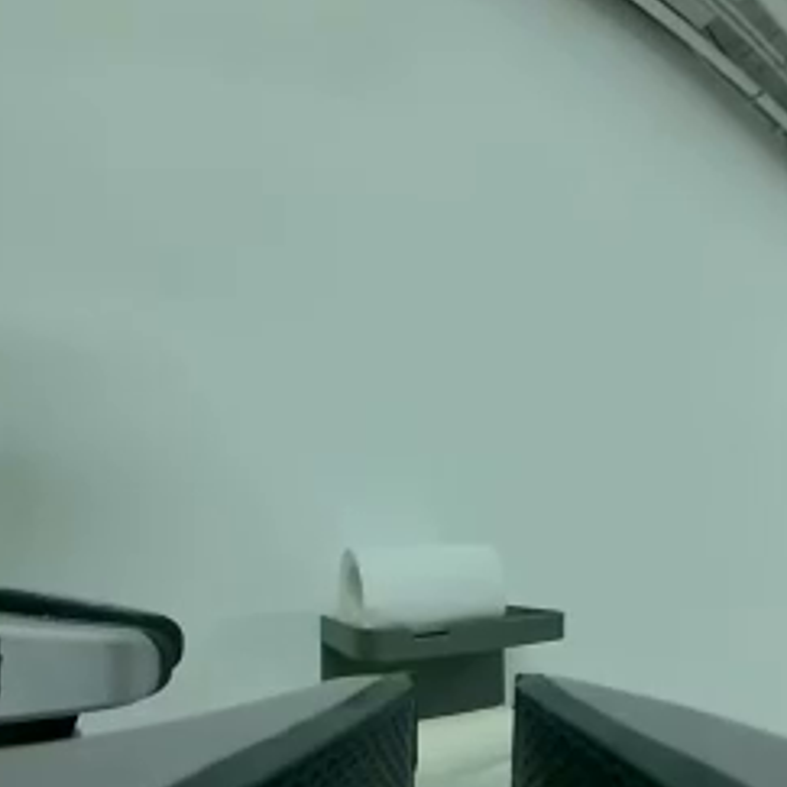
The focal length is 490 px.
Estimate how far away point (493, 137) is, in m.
0.528
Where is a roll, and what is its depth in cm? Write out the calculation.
Pixel: (425, 584)
Opposite edges: (422, 545), (422, 629)
Size in pixels = 629 − 545 = 84 px
True size ≈ 5.6 cm
Depth = focal length × true size ÷ size in pixels = 490 × 5.6 ÷ 84 = 32.7 cm
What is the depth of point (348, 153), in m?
0.419
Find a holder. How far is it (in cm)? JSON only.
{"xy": [445, 652], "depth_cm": 30.0}
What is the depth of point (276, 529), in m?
0.328
